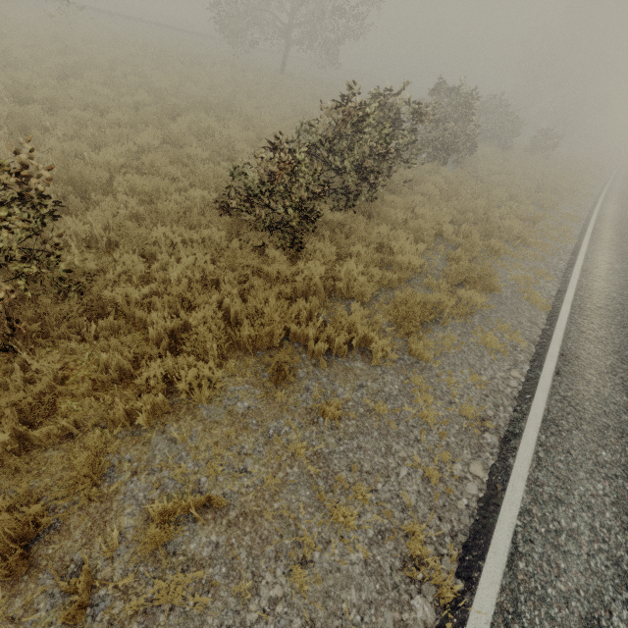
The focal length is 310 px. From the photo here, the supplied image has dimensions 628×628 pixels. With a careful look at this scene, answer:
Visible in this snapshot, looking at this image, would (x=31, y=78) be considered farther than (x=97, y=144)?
Yes

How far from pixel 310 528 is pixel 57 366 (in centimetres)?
336

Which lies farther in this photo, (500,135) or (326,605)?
(500,135)

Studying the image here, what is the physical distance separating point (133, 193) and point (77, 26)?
24.1 m

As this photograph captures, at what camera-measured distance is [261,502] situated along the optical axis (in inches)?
125

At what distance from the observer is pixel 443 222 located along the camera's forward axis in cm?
981

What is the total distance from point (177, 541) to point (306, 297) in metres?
4.15

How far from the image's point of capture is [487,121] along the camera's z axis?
91.3 feet

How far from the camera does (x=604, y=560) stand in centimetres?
334

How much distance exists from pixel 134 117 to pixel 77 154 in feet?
13.9

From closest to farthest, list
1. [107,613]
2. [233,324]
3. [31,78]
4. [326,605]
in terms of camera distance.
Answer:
[107,613]
[326,605]
[233,324]
[31,78]

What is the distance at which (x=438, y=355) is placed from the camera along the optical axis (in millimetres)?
5441

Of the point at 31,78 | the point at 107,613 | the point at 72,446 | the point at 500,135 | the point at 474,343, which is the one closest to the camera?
the point at 107,613

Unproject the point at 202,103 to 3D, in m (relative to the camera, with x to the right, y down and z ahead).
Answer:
(-4.56, -8.63, 12.87)

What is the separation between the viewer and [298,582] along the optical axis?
2723 mm

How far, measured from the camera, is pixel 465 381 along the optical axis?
5.10 m

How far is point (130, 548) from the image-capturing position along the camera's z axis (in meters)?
2.71

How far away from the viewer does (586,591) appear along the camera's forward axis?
3088mm

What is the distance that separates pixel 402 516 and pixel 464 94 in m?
20.7

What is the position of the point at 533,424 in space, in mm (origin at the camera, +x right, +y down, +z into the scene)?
(3214, 1618, 4602)

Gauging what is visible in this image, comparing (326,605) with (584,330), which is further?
(584,330)

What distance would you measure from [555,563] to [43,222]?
23.9ft
